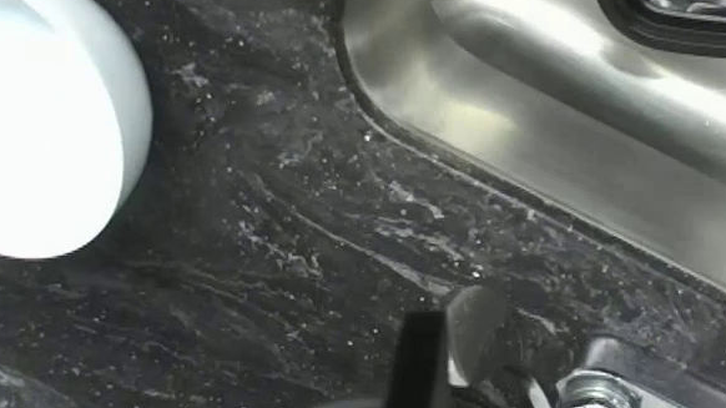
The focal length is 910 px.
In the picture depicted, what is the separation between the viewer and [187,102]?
1.247 feet

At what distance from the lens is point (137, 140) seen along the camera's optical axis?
352 millimetres

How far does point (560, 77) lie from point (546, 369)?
0.144 metres

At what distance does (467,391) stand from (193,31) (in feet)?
0.601

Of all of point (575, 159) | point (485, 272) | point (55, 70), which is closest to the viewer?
point (55, 70)

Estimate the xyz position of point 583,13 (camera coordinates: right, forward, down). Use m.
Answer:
(0.104, 0.425, -0.091)

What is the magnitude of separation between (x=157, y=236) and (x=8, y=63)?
4.02 inches

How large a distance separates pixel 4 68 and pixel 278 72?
91 mm

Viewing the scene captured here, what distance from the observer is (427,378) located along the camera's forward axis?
130 mm

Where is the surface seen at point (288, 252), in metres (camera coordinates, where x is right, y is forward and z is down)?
(-0.030, 0.395, 0.021)

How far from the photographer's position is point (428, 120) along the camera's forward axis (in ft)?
1.216

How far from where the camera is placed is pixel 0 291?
0.399 metres

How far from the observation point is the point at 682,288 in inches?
13.14

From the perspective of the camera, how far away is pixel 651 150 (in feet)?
1.371

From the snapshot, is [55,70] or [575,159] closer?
[55,70]

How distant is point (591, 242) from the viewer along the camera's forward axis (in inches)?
13.35

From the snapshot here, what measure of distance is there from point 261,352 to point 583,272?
0.150m

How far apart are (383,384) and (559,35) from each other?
0.183 metres

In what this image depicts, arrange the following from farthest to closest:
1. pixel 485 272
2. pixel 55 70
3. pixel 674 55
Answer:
pixel 674 55, pixel 485 272, pixel 55 70

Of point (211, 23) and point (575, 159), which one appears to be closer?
point (211, 23)

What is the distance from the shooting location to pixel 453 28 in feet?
1.424

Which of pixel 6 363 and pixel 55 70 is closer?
pixel 55 70

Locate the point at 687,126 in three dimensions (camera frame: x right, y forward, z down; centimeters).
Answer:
(15.8, 42.9, -3.8)
